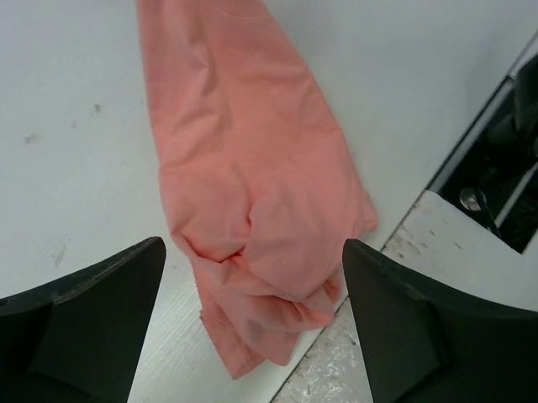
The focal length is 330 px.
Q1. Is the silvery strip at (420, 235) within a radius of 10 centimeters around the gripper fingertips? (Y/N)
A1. N

